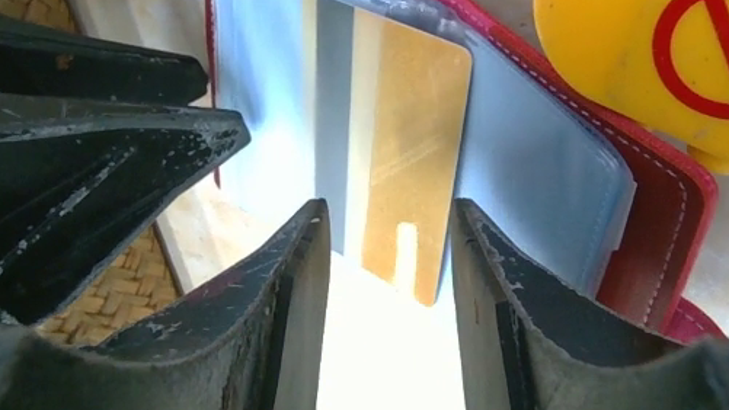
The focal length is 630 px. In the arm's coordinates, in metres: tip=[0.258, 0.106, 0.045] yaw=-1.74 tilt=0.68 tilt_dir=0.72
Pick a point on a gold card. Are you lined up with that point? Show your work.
Gold card: pixel (387, 74)
Where the gripper would land if lowered straight down: (434, 171)
Error right in the image ≈ -0.015 m
Error up in the image ≈ 0.023 m
Image right, in the arm's axes = (cos(yaw), sin(yaw)) = (cos(-1.74), sin(-1.74)) = (-0.168, -0.986)
Image up, in the arm's axes = (-sin(yaw), cos(yaw)) = (0.986, -0.168)
Move = error right × image right + error up × image up = -0.015 × (-0.168, -0.986) + 0.023 × (0.986, -0.168) = (0.025, 0.011) m
New position = tip + move = (0.258, 0.106) + (0.025, 0.011) = (0.283, 0.117) m
Length of the move = √(0.025² + 0.011²) = 0.027 m
Lined up (within 0.02 m)? 0.027 ≥ 0.02, so no
